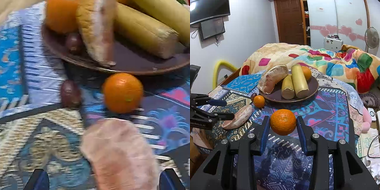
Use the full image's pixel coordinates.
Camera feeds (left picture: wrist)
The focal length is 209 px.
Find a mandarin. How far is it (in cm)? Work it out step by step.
Position in the image: (123, 91)
Endpoints: (122, 72), (122, 114)
Span in the image = 114 - 72 = 42 px
Real span ≈ 3.3 cm
Distance from the camera = focal length · real span / span in the image = 209 · 3.3 / 42 = 16.4 cm
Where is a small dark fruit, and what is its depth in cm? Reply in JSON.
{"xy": [75, 42], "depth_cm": 19.8}
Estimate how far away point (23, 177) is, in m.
0.14
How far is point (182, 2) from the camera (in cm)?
49.9
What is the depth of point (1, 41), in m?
0.23
